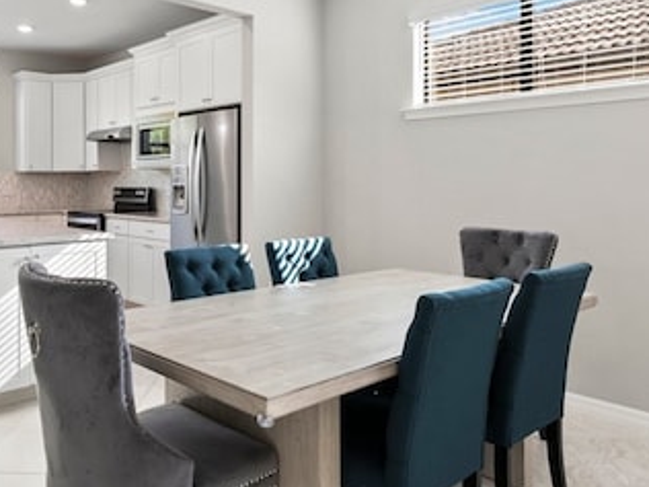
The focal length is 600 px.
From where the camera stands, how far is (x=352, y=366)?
5.13ft

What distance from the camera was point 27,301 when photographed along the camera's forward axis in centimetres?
145

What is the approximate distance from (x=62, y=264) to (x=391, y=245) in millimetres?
2160

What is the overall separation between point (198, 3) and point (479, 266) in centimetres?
229

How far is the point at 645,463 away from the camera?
9.63 ft

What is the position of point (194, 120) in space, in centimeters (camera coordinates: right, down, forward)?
(-103, -97, 455)

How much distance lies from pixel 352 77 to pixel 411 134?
683 millimetres

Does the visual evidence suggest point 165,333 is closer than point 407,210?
Yes

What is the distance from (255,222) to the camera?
415 cm

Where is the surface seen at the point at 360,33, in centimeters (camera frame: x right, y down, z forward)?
(25, -152, 428)

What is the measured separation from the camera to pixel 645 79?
3188mm

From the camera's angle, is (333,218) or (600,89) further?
(333,218)

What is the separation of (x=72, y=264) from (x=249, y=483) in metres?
2.19

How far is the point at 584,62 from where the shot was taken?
3.38 m

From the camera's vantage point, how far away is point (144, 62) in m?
5.20

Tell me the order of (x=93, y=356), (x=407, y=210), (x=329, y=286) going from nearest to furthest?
(x=93, y=356) < (x=329, y=286) < (x=407, y=210)

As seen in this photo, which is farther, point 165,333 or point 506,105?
point 506,105

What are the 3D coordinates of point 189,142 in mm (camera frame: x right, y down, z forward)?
(-1063, -794, 4580)

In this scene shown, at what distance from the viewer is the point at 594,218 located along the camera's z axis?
3397 millimetres

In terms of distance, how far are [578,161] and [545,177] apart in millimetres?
193

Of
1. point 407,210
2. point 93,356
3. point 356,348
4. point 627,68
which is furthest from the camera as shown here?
point 407,210

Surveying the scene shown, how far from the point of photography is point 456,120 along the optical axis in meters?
3.85

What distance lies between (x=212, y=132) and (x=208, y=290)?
2097 millimetres
